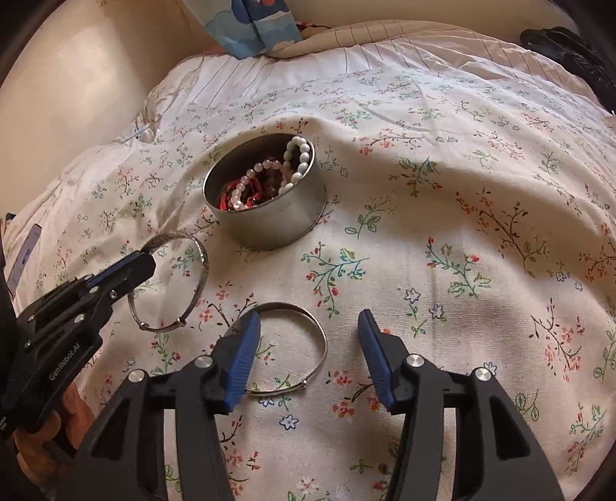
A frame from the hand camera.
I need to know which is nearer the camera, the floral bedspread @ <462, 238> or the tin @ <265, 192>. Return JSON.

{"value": "floral bedspread"}

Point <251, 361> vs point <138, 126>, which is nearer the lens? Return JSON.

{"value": "point <251, 361>"}

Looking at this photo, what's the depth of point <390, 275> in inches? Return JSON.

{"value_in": 5.6}

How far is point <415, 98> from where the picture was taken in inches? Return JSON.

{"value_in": 9.2}

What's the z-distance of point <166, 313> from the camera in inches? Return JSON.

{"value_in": 6.4}

